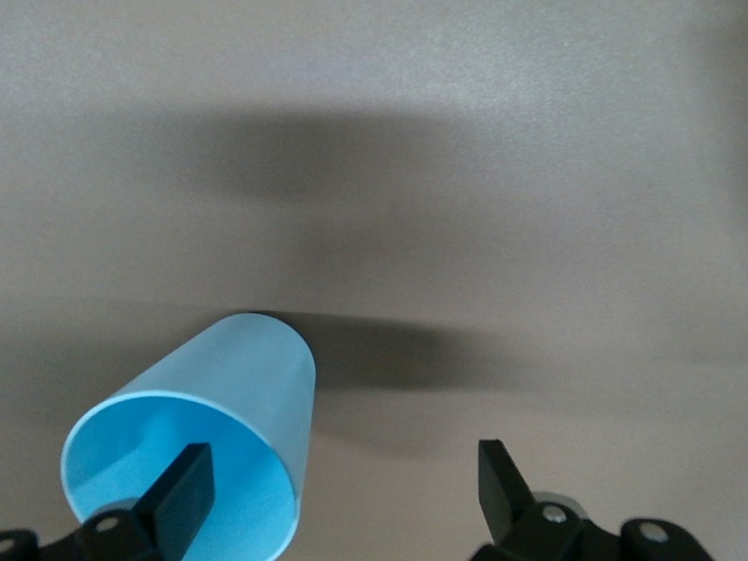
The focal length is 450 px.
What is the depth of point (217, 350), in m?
0.169
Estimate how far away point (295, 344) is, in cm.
20.4
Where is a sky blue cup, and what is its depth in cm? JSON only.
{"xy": [235, 388], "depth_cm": 14.8}
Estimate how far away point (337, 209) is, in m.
0.192
